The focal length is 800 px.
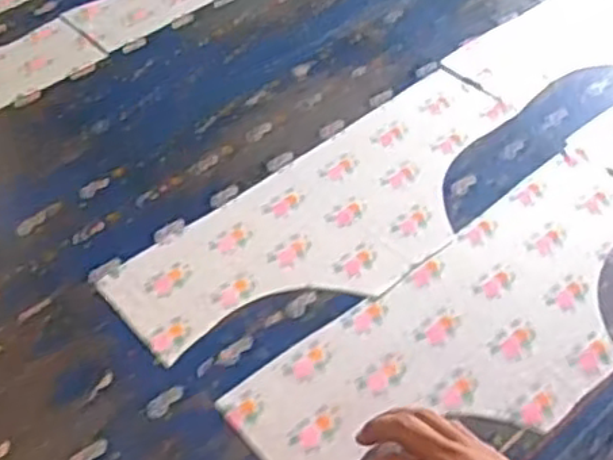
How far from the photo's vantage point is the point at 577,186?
0.827 m

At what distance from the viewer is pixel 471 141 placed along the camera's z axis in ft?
2.847

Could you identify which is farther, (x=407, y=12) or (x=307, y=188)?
(x=407, y=12)

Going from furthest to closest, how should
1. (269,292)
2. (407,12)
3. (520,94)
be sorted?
1. (407,12)
2. (520,94)
3. (269,292)

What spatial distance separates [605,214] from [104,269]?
48.5cm

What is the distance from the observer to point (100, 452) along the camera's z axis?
62.1 centimetres

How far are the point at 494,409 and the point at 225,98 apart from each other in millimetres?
467

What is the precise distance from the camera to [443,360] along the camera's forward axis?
27.03 inches

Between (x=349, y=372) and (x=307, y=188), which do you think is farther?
(x=307, y=188)

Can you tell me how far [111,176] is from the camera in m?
0.827

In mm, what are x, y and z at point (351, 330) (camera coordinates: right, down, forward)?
(39, 89, 704)

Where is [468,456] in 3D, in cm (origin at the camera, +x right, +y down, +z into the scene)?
(10.7, 15.0, 53.6)

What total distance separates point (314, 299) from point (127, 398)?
189mm

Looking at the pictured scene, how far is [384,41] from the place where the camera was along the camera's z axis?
0.995 metres

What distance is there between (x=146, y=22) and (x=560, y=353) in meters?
0.647

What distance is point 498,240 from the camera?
2.550 feet

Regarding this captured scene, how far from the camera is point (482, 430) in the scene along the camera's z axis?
653mm

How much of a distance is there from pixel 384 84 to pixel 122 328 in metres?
0.429

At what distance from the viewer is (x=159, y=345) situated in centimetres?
68.9

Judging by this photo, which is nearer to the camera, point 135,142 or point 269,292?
point 269,292

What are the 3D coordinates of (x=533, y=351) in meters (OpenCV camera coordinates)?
(0.193, 0.104, 0.698)

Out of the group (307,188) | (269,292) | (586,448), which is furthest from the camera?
(307,188)

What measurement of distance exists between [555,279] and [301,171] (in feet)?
0.888
